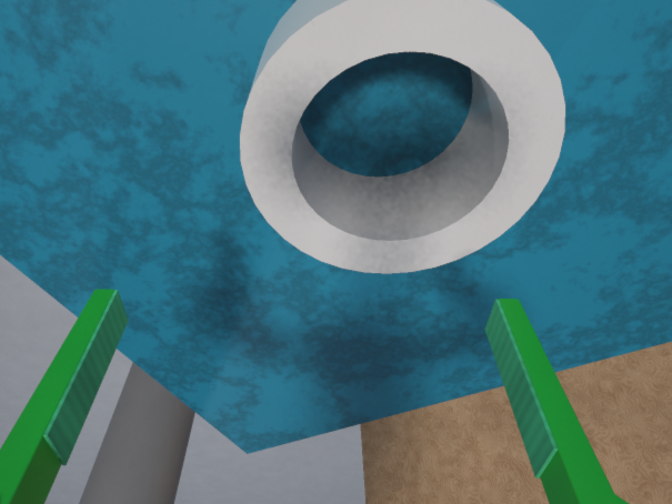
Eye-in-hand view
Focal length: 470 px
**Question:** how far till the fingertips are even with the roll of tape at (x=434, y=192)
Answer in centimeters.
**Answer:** 7.7 cm

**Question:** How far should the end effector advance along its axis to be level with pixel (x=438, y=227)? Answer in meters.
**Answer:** 0.055 m

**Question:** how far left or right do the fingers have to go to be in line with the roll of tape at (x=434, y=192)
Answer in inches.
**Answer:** Right 2.1 in

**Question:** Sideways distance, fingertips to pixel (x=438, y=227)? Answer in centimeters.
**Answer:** Right 5.1 cm

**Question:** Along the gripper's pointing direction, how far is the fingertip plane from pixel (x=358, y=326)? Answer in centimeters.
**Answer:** 10.0 cm

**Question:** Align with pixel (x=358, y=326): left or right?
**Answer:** Right

